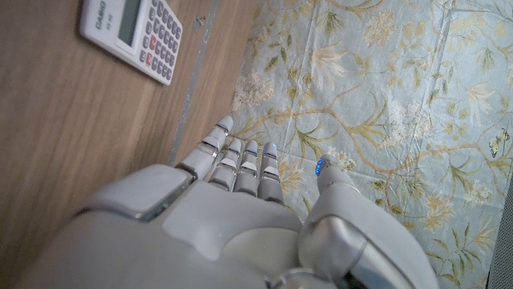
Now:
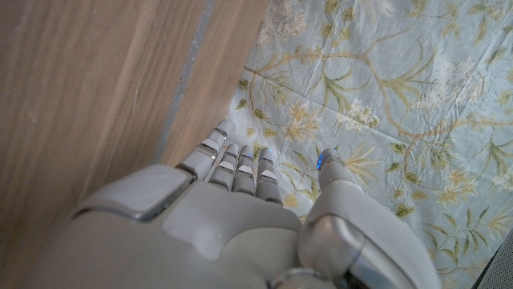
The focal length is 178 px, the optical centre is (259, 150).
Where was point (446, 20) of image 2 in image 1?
[388, 74]
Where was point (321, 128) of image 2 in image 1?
[304, 178]
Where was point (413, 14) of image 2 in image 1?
[361, 72]
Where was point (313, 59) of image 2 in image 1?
[285, 118]
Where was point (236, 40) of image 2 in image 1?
[212, 120]
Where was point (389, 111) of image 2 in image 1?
[362, 153]
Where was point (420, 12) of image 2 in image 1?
[366, 70]
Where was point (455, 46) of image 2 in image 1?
[401, 93]
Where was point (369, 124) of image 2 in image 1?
[347, 167]
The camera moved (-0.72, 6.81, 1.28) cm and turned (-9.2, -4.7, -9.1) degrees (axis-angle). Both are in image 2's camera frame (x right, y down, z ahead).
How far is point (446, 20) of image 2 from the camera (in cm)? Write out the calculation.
In image 1: (388, 74)
Lens distortion: small, but non-square pixels can throw off triangulation
Depth by eye ≈ 38.7 cm
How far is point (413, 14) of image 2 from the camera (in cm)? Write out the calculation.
In image 1: (361, 72)
Lens distortion: small, but non-square pixels can throw off triangulation
Depth by eye ≈ 39.4 cm
